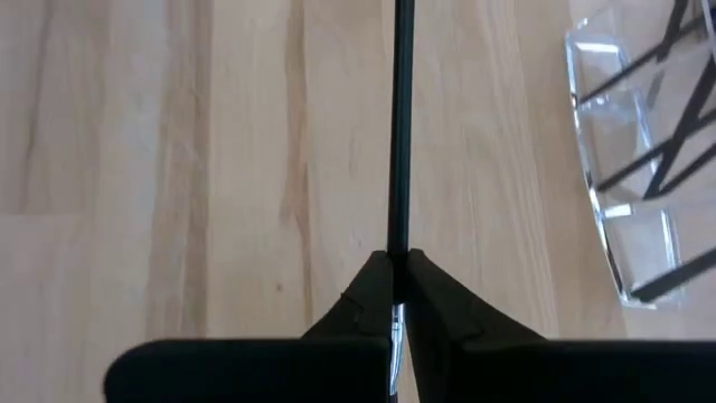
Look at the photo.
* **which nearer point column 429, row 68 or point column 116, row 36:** point column 116, row 36
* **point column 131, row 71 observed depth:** 172 millimeters
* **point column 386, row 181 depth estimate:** 195 millimeters
